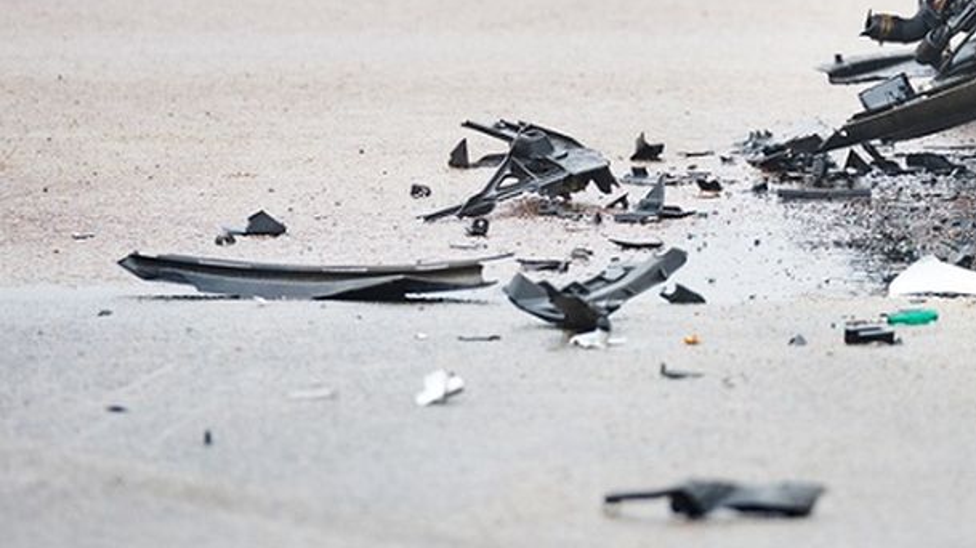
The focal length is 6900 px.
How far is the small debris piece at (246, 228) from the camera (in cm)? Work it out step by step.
Edges: (215, 238), (288, 229)
Physical span ≈ 14.3 cm
Span in the image = √((288 − 215)² + (238 − 229)²) = 74 px
Distance from the camera = focal length × physical span ÷ span in the image = 6900 × 14.3 ÷ 74 = 1333.4 cm
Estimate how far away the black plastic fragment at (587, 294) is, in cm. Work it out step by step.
Edges: (502, 290), (687, 260)
Physical span ≈ 32.6 cm
Span in the image = √((687 − 502)² + (290 − 260)²) = 187 px
Distance from the camera = focal length × physical span ÷ span in the image = 6900 × 32.6 ÷ 187 = 1202.9 cm
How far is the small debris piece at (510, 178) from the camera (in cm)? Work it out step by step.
Edges: (422, 219), (617, 182)
Physical span ≈ 41.4 cm
Span in the image = √((617 − 422)² + (219 − 182)²) = 198 px
Distance from the camera = focal length × physical span ÷ span in the image = 6900 × 41.4 ÷ 198 = 1442.7 cm
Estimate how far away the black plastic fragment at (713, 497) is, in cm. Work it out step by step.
Edges: (602, 499), (822, 499)
Physical span ≈ 30.2 cm
Span in the image = 822 − 602 = 220 px
Distance from the camera = focal length × physical span ÷ span in the image = 6900 × 30.2 ÷ 220 = 947.2 cm
